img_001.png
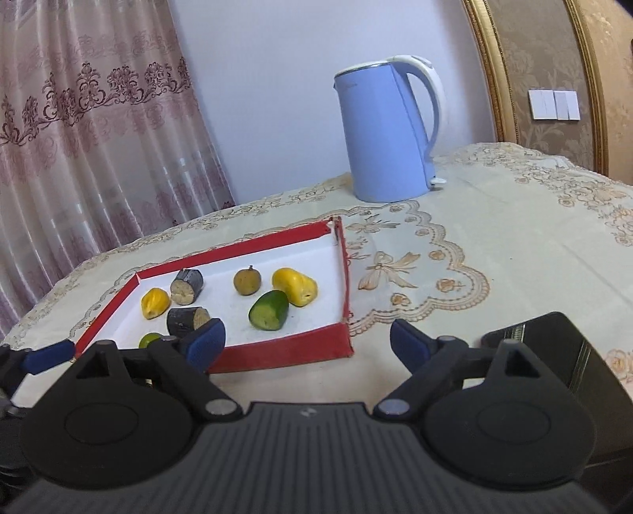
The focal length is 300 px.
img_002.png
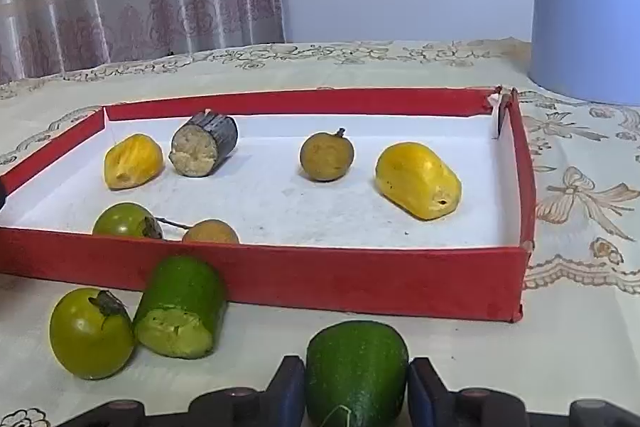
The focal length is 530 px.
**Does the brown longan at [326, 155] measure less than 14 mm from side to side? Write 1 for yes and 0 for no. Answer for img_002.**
0

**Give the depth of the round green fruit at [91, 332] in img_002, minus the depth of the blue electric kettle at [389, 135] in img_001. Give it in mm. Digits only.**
-252

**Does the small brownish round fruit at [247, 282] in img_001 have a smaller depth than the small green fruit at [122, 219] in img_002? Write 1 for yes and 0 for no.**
0

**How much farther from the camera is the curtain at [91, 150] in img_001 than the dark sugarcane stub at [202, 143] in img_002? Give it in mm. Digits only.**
569

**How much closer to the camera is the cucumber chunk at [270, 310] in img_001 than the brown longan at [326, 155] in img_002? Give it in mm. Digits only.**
59

